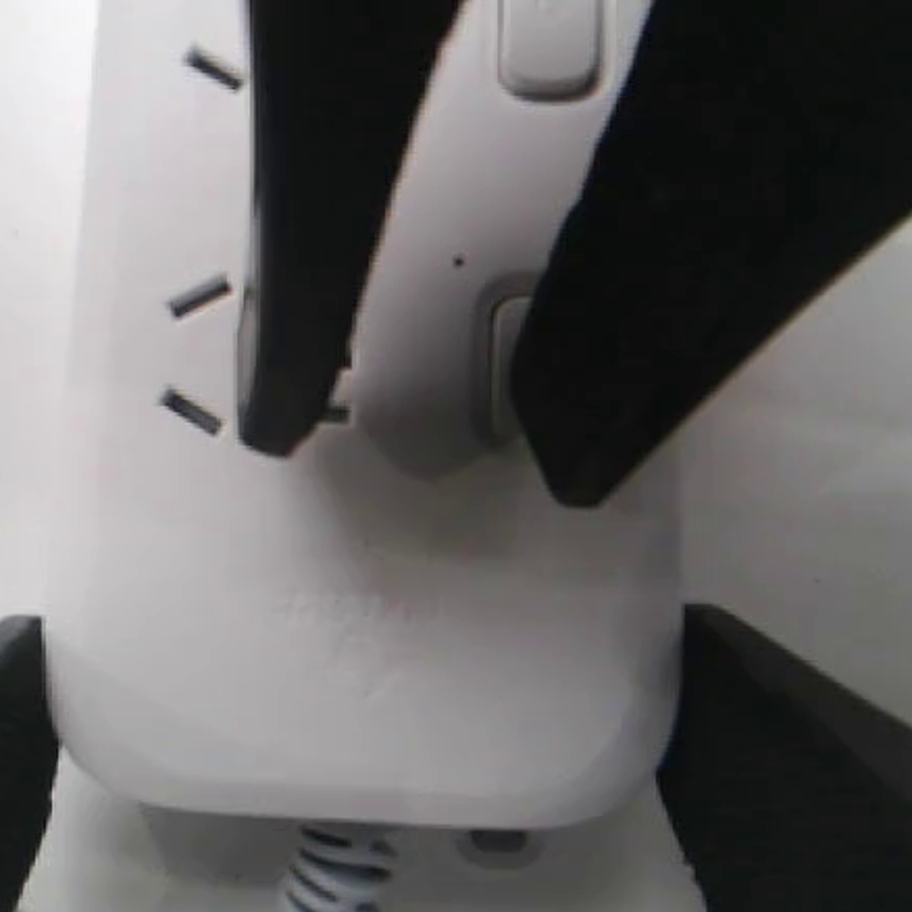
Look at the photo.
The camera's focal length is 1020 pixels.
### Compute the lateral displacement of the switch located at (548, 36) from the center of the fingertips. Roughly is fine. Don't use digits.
Right by two centimetres.

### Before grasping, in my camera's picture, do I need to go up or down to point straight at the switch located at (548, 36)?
Up.

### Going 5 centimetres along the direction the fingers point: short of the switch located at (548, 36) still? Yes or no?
No.

